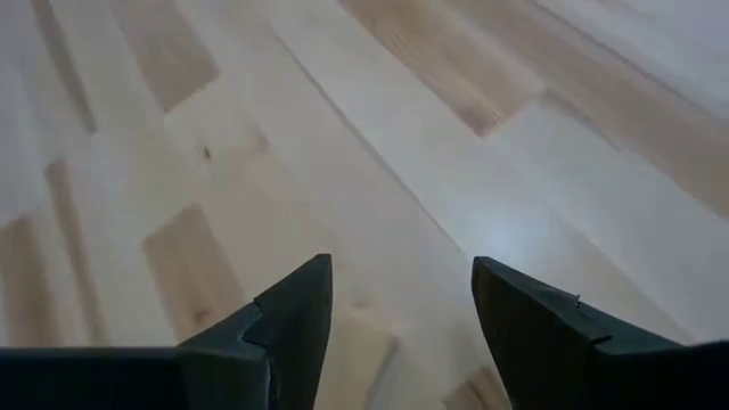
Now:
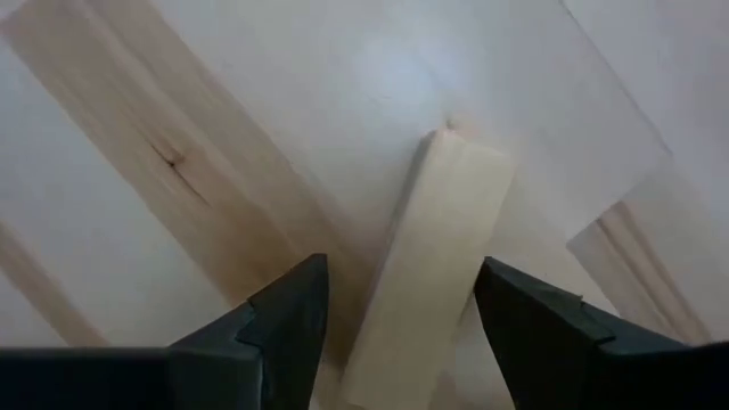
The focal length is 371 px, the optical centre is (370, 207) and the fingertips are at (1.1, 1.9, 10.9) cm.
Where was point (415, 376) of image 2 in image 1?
out of view
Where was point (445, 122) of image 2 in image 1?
[357, 303]
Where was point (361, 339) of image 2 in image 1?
out of view
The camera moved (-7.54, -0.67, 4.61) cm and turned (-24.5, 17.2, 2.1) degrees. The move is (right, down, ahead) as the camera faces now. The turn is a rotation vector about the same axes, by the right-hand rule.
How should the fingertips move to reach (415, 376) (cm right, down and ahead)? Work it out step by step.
Same point in image 1: out of view, so can't triangulate
Depth ≈ 10.0 cm
Right of the camera = (x − centre x) × depth / focal length = (415 − 370) × 10.0 / 371 = 1.2 cm
Down from the camera = (y − centre y) × depth / focal length = (376 − 207) × 10.0 / 371 = 4.6 cm
From the fingertips = (right, down, depth) − fingertips = (1.2, 4.6, 10.0) − (1.1, 1.9, 10.9) = (0.1, 2.7, -0.9) cm
Would closing now pinch that exact spot? no
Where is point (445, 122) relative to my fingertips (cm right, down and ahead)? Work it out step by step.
Same point in image 1: (357, 303)
Lens distortion: small
With the camera's turn undone = (357, 303) rotated by (24.5, -17.2, -2.1) degrees = (241, 144)
Disparity in x = 241 − 445 = -204 px
Pixels from centre = 241 − 370 = -129 px
Depth = (focal length × move right − pixels from centre × move ahead) / disparity = (371 × (-7.54) − (-129) × 4.61) / (-204) = (-2797.34 − (-594.69)) / (-204) = -2202.65 / (-204) = 10.8 cm
Right of the camera = (x − centre x) × depth / focal length = (445 − 370) × 10.8 / 371 = 2.2 cm
Down from the camera = (y − centre y) × depth / focal length = (122 − 207) × 10.8 / 371 = -2.5 cm
From the fingertips = (right, down, depth) − fingertips = (2.2, -2.5, 10.8) − (1.1, 1.9, 10.9) = (1.1, -4.4, -0.1) cm
Would closing now pinch that exact spot? no
